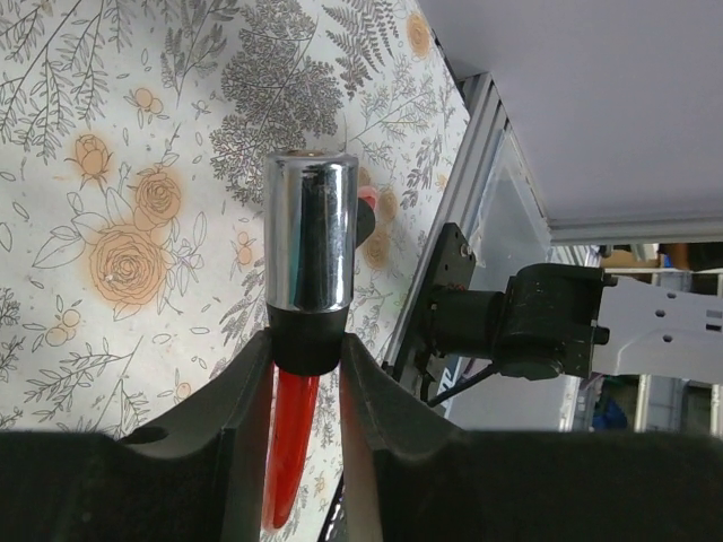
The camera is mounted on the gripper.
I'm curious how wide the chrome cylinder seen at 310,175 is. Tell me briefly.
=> The width of the chrome cylinder seen at 310,175 is 0.9 in.
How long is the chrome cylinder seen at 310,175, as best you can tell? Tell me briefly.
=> In real life, the chrome cylinder seen at 310,175 is about 1.6 in long.
